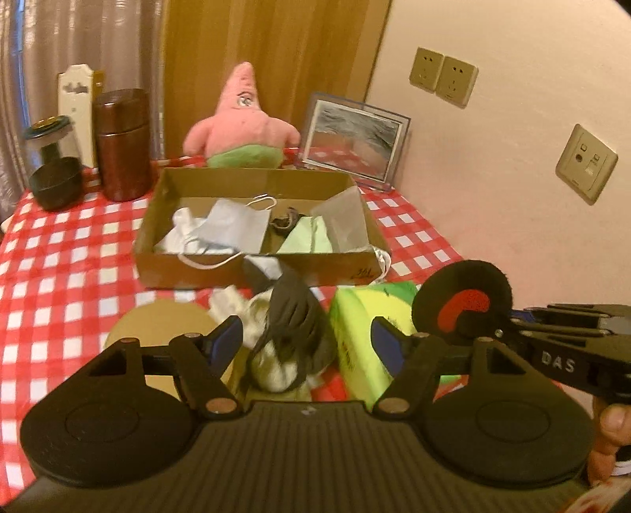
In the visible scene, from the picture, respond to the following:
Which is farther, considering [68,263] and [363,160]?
[363,160]

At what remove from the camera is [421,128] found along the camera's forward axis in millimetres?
564

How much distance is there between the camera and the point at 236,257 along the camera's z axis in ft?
1.095

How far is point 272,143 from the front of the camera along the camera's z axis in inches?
21.09

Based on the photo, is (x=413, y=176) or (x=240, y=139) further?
(x=413, y=176)

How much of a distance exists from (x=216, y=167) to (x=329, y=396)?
0.433 meters

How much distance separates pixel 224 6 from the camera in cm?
41.8

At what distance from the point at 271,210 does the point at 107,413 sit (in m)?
0.481

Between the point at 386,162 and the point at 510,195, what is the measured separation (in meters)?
0.278

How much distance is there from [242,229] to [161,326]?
237mm

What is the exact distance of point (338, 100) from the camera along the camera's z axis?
0.567 meters

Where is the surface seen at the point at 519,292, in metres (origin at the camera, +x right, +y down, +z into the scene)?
(0.367, 0.074, 0.407)

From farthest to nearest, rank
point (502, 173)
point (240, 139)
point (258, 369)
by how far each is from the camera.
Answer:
point (240, 139) → point (502, 173) → point (258, 369)

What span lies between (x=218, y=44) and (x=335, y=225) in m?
0.447

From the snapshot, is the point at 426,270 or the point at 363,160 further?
the point at 363,160

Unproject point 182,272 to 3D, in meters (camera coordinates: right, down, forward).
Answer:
(-0.154, 0.028, 0.339)

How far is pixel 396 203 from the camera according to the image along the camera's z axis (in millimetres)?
614

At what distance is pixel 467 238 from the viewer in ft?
1.656

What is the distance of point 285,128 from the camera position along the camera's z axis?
57.3 centimetres

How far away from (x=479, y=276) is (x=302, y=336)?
156 millimetres

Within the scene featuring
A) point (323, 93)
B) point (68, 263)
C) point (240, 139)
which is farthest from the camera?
point (323, 93)

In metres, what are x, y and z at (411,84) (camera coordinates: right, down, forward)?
(0.234, -0.371, 0.556)

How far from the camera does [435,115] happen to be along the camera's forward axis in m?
0.519
